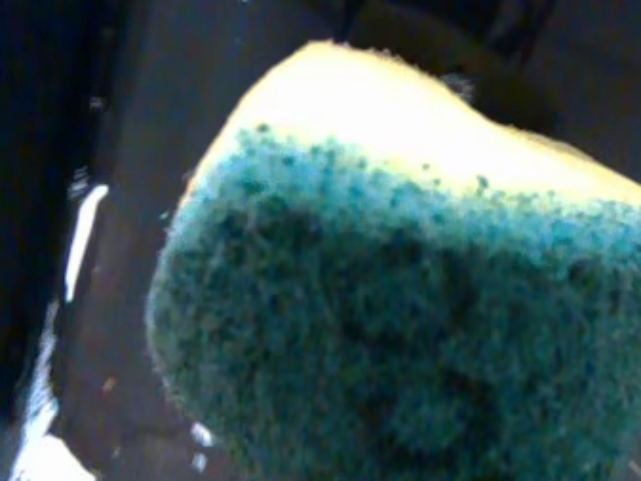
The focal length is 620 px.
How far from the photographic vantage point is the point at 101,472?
0.154 m

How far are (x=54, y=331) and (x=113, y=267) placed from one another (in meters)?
0.020

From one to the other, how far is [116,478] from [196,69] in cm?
9.6

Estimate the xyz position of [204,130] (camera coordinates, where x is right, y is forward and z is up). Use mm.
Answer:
(-21, 119, 20)

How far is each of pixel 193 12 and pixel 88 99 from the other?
0.083 feet

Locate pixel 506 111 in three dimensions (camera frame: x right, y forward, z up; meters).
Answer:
(0.035, 0.110, 0.024)

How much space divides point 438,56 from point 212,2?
0.040 metres

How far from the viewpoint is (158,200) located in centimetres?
12.5

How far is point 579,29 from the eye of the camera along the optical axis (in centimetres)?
10.2

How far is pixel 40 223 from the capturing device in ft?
0.402

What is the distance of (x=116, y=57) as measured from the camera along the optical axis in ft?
0.379

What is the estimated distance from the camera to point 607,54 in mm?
103

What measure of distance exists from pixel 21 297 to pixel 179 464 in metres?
0.053

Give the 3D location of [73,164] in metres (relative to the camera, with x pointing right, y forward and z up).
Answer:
(-0.045, 0.123, 0.014)

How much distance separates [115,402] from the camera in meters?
0.145

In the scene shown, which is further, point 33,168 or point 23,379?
point 23,379

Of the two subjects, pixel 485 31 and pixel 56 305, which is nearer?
pixel 485 31

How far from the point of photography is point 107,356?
0.141 meters

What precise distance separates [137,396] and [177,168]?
54mm

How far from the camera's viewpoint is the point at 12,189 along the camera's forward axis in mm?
112

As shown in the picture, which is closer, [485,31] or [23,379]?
[485,31]
